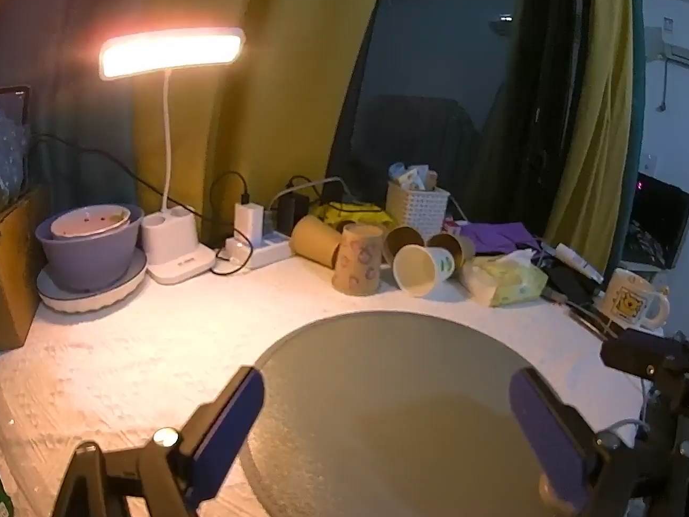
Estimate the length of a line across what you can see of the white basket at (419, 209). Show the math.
True span ≈ 12.4 cm
Edge pixels: (385, 207), (445, 216)
Apparent span = √((445 − 385)² + (216 − 207)²) = 61 px
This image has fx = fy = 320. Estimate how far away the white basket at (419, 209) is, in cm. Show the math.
Distance = focal length × true span ÷ apparent span = 320 × 12.4 ÷ 61 = 65.0 cm
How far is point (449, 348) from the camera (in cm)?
36.1
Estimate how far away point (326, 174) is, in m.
0.57
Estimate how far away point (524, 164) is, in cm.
107.9
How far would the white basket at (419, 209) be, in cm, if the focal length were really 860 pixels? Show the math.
Distance = focal length × true span ÷ apparent span = 860 × 12.4 ÷ 61 = 174.8 cm
